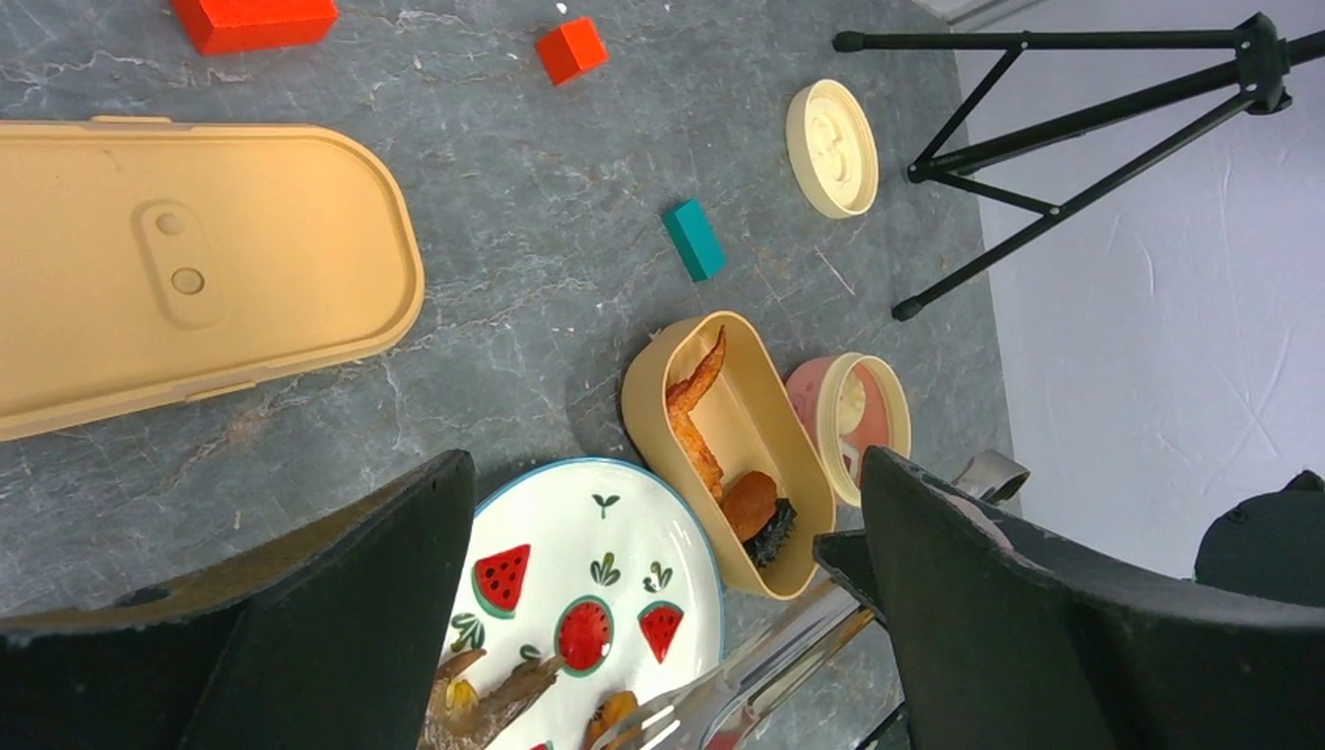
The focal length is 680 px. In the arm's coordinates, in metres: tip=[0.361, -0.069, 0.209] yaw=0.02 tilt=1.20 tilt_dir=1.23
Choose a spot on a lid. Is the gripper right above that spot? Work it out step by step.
Lid: at (213, 266)
Going straight down, the gripper lands at: (358, 482)
Offset right in the picture ≈ -0.064 m
Offset up in the picture ≈ 0.080 m
Picture right, in the arm's axes = (cos(yaw), sin(yaw)) = (cos(0.02), sin(0.02)) = (1.000, 0.020)
Picture up, in the arm's axes = (-sin(yaw), cos(yaw)) = (-0.020, 1.000)
Move = offset right × picture right + offset up × picture up = -0.064 × (1.000, 0.020) + 0.080 × (-0.020, 1.000) = (-0.066, 0.079) m
Goal = tip + move = (0.361, -0.069) + (-0.066, 0.079) = (0.295, 0.010) m
Length of the move = √((-0.066)² + 0.079²) = 0.103 m
Lined up (within 0.02 m)? 0.103 ≥ 0.02, so no
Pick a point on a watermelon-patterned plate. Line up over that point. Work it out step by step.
Watermelon-patterned plate: at (591, 569)
Going straight down, the gripper lands at: (358, 482)
Offset right in the picture ≈ 0.124 m
Offset up in the picture ≈ -0.044 m
Picture right, in the arm's axes = (cos(yaw), sin(yaw)) = (cos(0.02), sin(0.02)) = (1.000, 0.020)
Picture up, in the arm's axes = (-sin(yaw), cos(yaw)) = (-0.020, 1.000)
Move = offset right × picture right + offset up × picture up = 0.124 × (1.000, 0.020) + (-0.044) × (-0.020, 1.000) = (0.125, -0.042) m
Goal = tip + move = (0.361, -0.069) + (0.125, -0.042) = (0.486, -0.111) m
Length of the move = √(0.125² + (-0.042)²) = 0.132 m
Lined up before moving (within 0.02 m)? 0.132 ≥ 0.02, so no
